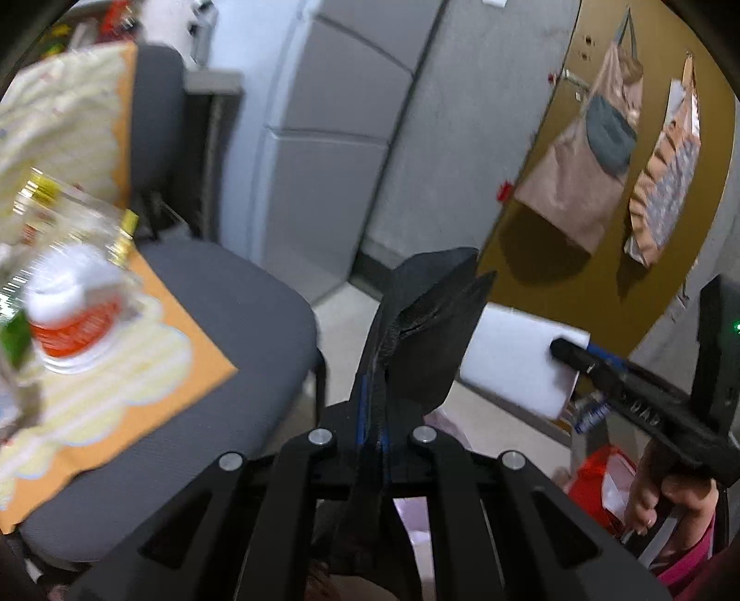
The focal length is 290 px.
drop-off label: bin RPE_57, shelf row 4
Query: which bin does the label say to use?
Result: bin RPE_57
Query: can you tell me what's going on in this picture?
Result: a gripper is holding something dark in a cluttered room, with a chair piled with items on the left, two aprons hanging on a brownish door, and a person's hand gripping another black device on the right.
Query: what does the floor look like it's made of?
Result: it looks like pale, smooth tile.
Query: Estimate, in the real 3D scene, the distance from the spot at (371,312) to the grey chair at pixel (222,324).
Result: 87.3 cm
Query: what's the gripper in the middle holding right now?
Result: a piece of dark cloth
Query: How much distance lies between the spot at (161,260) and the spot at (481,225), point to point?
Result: 93.0 cm
